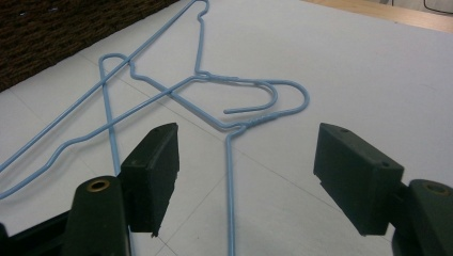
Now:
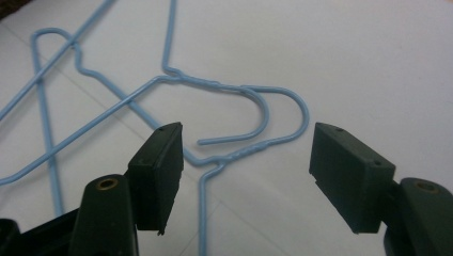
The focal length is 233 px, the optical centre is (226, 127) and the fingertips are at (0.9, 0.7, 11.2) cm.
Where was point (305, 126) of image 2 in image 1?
[306, 103]
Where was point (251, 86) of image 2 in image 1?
[264, 80]
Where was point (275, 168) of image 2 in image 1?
[285, 130]
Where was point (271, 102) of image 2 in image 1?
[280, 89]
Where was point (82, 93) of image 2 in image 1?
[135, 90]
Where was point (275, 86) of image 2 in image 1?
[281, 80]
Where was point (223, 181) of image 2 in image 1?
[245, 140]
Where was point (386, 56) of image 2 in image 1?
[367, 58]
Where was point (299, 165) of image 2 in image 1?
[305, 129]
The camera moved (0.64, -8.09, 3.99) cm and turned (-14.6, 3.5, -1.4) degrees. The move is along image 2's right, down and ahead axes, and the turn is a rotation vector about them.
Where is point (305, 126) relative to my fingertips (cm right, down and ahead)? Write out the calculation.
In image 1: (306, 103)
Lens distortion: small
Without the rotation = (306, 103) rotated by (14.6, -3.5, 1.4) degrees = (296, 43)
Disparity in y = 43 - 126 = -83 px
Pixels from centre = 43 - 127 = -84 px
Depth = (focal length * move down - pixels from centre * move ahead) / disparity = (233 * (-8.09) - (-84) * 3.99) / (-83) = (-1884.97 - (-335.16)) / (-83) = -1549.81 / (-83) = 18.7 cm
Right of the camera = (x - centre x) * depth / focal length = (305 - 226) * 18.7 / 233 = 6.3 cm
Down from the camera = (y - centre y) * depth / focal length = (126 - 127) * 18.7 / 233 = -0.1 cm
Offset = (right, down, depth) - fingertips = (6.3, -0.1, 18.7) - (0.9, 0.7, 11.2) = (5.4, -0.8, 7.5) cm
Would closing now pinch that exact spot? no
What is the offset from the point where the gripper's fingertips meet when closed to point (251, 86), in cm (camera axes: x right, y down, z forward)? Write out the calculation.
In image 1: (264, 80)
Lens distortion: small
Without the rotation = (264, 80) rotated by (14.6, -3.5, 1.4) degrees = (254, 15)
Disparity in y = 15 - 86 = -71 px
Pixels from centre = 15 - 127 = -112 px
Depth = (focal length * move down - pixels from centre * move ahead) / disparity = (233 * (-8.09) - (-112) * 3.99) / (-71) = (-1884.97 - (-446.88)) / (-71) = -1438.09 / (-71) = 20.3 cm
Right of the camera = (x - centre x) * depth / focal length = (251 - 226) * 20.3 / 233 = 2.2 cm
Down from the camera = (y - centre y) * depth / focal length = (86 - 127) * 20.3 / 233 = -3.6 cm
Offset = (right, down, depth) - fingertips = (2.2, -3.6, 20.3) - (0.9, 0.7, 11.2) = (1.3, -4.3, 9.1) cm
Would closing now pinch that exact spot? no
